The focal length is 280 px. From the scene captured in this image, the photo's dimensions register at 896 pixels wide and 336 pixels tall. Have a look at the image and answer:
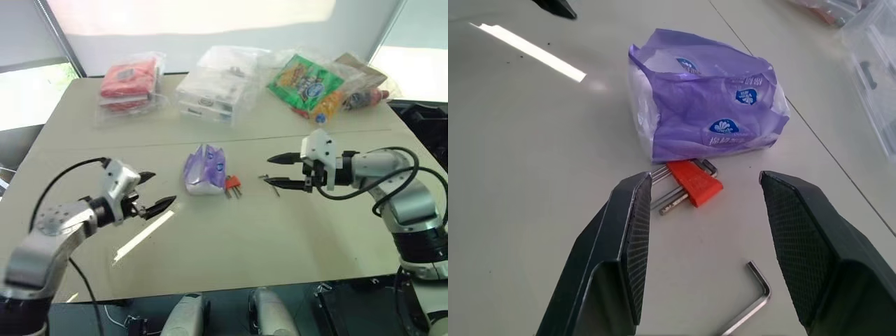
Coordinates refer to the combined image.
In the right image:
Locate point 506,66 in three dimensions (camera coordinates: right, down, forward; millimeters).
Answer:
(-167, -101, 277)

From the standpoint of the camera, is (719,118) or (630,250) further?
(719,118)

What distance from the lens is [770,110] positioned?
24.3cm

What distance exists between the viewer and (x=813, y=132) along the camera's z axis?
302mm

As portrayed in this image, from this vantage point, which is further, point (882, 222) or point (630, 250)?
point (882, 222)

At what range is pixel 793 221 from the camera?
0.077 m

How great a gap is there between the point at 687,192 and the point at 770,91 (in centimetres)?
11.8

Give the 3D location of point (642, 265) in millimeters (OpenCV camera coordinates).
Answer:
(-7, 27, 76)

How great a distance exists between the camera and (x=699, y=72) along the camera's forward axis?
23.1 cm

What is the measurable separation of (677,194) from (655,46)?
129 mm

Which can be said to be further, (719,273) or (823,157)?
(823,157)

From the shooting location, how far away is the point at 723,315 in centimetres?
17.5

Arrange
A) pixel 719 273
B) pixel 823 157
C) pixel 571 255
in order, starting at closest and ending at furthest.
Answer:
pixel 571 255, pixel 719 273, pixel 823 157

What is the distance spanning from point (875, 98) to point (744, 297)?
0.300 metres

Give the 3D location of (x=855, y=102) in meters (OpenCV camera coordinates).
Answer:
(0.237, -0.081, 0.349)

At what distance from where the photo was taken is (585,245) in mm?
64

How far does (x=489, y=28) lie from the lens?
12.10 inches

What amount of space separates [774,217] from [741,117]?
0.510 feet

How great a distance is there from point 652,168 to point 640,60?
89 millimetres

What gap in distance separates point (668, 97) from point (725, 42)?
213mm

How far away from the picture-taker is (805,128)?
11.86 inches

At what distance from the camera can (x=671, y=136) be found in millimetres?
219

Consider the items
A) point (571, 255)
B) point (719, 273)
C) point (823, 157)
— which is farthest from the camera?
point (823, 157)
